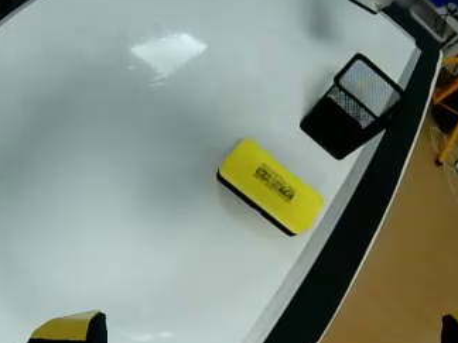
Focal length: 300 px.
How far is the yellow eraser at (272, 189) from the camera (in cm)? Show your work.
Physical size ≈ 10.9 cm
Edges: (229, 155), (314, 222)
Size in pixels = √((314 - 229)² + (222 - 155)²) = 108 px
Distance from the camera = focal length · physical size / size in pixels = 300 · 10.9 / 108 = 30.3 cm
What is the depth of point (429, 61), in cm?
56.7
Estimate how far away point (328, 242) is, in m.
0.338
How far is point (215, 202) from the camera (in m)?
0.304
